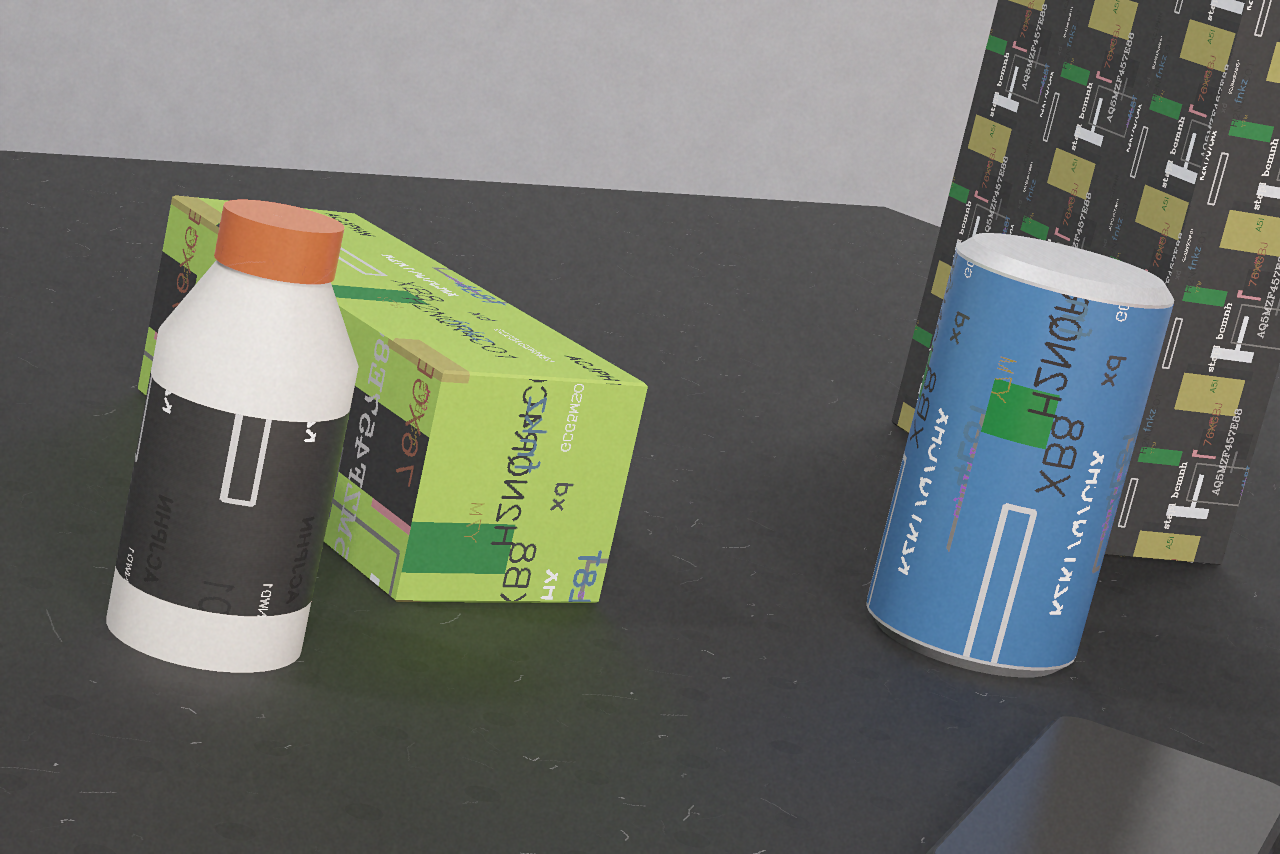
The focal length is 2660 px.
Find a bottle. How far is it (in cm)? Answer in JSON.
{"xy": [238, 450], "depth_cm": 64.1}
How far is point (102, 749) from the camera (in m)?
0.595
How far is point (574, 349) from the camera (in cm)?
77.9
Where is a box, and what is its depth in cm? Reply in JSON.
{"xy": [452, 426], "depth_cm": 72.6}
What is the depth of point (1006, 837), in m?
0.643
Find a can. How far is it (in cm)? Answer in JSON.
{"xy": [1017, 454], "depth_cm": 77.1}
